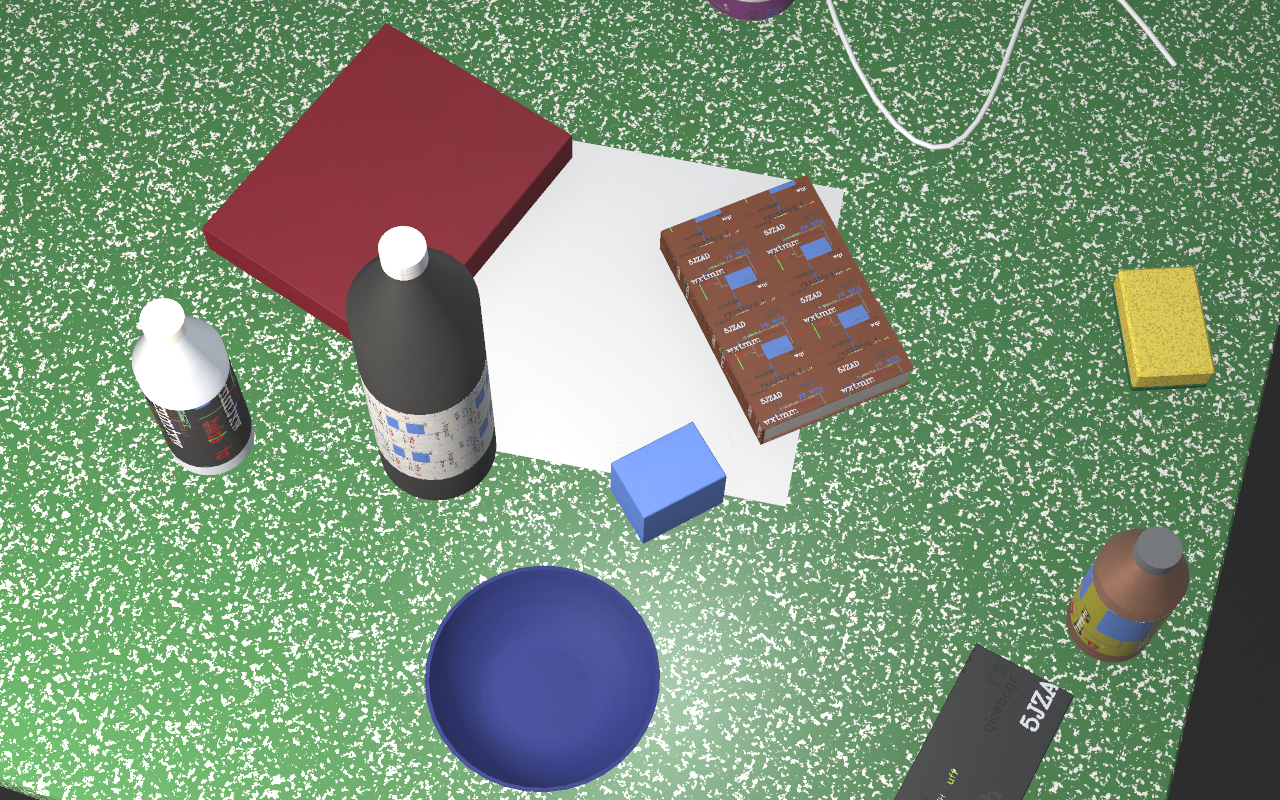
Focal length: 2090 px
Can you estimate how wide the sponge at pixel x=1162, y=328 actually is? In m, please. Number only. 0.07
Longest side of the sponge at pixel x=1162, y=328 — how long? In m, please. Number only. 0.10
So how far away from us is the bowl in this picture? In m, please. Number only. 1.50
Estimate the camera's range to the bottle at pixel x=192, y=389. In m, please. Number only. 1.44
